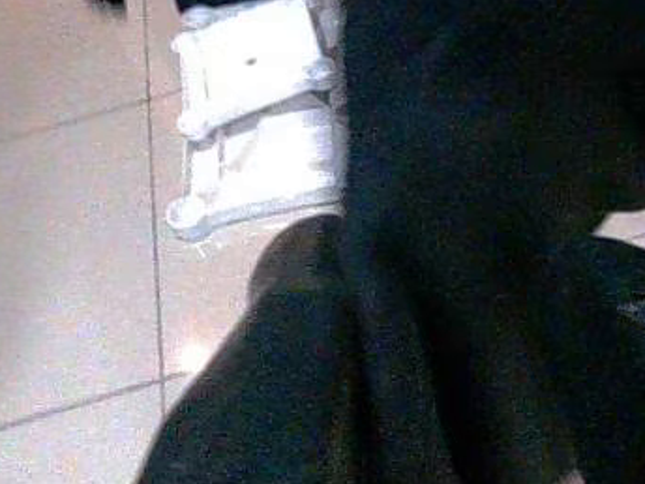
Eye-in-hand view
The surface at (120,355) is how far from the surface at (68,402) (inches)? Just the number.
3.0

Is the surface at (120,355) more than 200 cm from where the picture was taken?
no

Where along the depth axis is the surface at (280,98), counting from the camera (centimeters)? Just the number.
108.3

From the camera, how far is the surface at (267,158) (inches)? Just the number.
41.6

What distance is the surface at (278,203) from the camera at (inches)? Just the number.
39.9

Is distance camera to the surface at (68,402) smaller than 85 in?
yes

